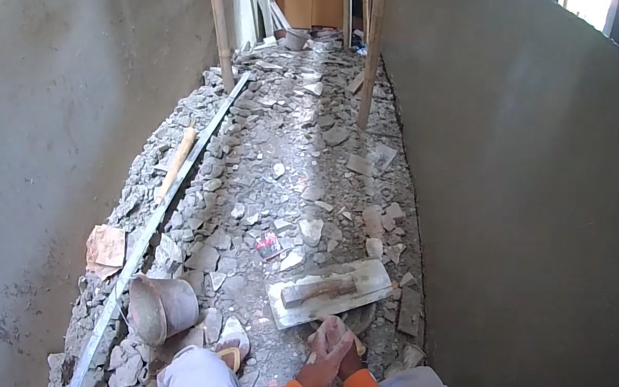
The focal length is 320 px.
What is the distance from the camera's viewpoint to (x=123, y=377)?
0.771m

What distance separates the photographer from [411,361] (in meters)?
0.916

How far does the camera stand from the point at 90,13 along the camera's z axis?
790 mm

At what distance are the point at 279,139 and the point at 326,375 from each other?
1304mm

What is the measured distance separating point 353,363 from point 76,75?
114.2 centimetres

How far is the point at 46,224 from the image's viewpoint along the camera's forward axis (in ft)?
2.442

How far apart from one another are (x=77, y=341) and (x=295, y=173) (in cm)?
116.9

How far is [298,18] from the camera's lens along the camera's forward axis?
3464 millimetres

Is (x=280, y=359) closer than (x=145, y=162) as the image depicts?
Yes

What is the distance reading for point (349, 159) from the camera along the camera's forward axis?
5.251 ft

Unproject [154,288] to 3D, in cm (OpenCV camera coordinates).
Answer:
(-41.8, 26.2, 77.0)

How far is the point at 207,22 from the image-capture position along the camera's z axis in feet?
5.904

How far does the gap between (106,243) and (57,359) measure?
19.00 inches

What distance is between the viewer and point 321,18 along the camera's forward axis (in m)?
3.609

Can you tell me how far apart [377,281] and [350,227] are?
35.8cm

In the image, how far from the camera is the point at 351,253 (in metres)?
1.238

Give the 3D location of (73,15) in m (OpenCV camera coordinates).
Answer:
(-0.751, -0.596, 0.701)

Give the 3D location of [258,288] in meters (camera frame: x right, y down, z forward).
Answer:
(-0.174, 0.331, 1.067)

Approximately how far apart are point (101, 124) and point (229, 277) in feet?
2.468
